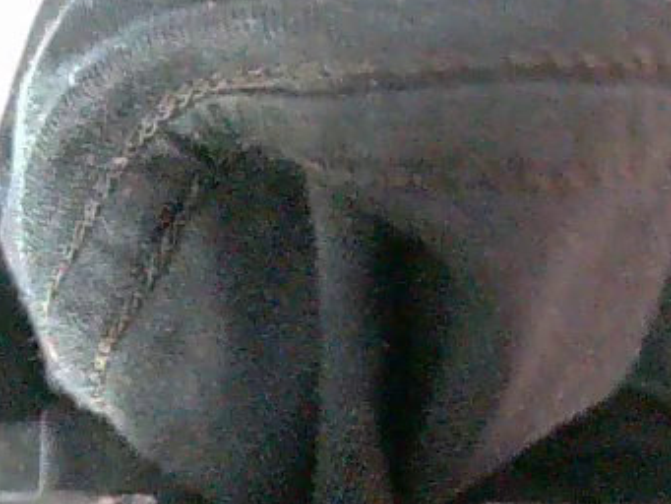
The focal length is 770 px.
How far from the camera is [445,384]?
0.241 feet

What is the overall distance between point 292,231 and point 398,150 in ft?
0.042

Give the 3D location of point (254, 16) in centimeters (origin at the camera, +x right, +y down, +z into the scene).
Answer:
(-0.7, -2.1, 7.0)

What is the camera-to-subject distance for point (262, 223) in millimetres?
73

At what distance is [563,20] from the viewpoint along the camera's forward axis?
7.0 centimetres

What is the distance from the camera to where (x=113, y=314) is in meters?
0.076

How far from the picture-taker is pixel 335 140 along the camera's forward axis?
6.9 centimetres

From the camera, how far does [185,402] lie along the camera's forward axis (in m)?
0.075

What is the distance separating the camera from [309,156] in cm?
7.0

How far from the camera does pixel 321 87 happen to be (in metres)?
0.068

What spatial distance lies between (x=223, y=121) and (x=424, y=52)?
0.062ft

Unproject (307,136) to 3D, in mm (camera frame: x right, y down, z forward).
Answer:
(-2, -10, 69)

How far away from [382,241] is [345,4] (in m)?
0.022

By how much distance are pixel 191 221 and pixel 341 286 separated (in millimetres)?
16

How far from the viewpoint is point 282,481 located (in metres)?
0.074

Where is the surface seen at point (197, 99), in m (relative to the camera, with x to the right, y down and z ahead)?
(-0.012, -0.014, 0.070)
